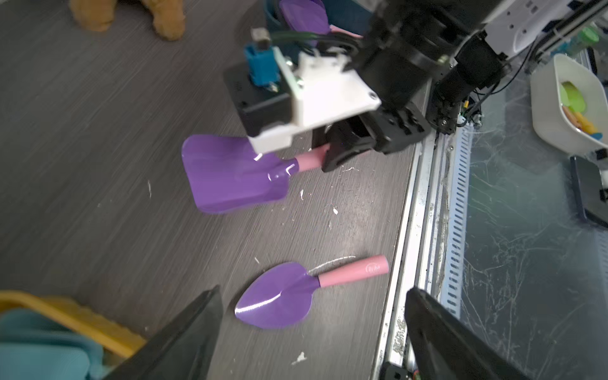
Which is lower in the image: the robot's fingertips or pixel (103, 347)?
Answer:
Pixel (103, 347) is lower in the image.
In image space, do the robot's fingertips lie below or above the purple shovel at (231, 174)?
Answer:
The robot's fingertips appear below the purple shovel at (231, 174) in the photo.
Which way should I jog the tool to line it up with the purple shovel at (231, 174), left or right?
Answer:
It's left for the purple shovel at (231, 174).
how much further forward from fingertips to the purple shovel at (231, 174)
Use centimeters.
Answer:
The purple shovel at (231, 174) is 10.7 cm ahead.
